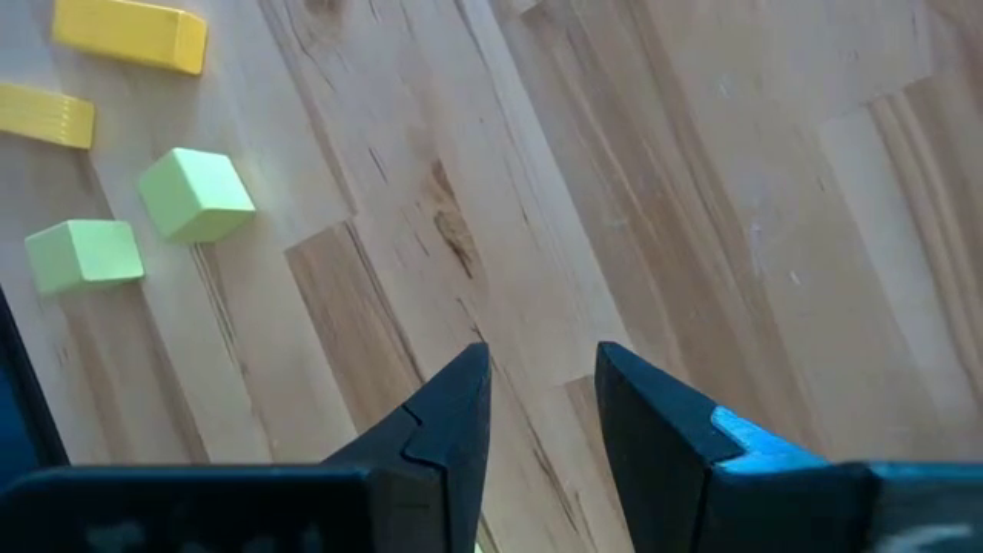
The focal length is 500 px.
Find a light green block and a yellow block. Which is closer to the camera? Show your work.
Light green block: at (192, 191), depth ≈ 20.7 cm
Yellow block: at (46, 115), depth ≈ 24.4 cm
Comparison: 20.7 < 24.4
Closer to the camera: light green block
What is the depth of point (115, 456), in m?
0.271
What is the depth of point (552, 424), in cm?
20.8
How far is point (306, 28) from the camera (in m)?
0.217
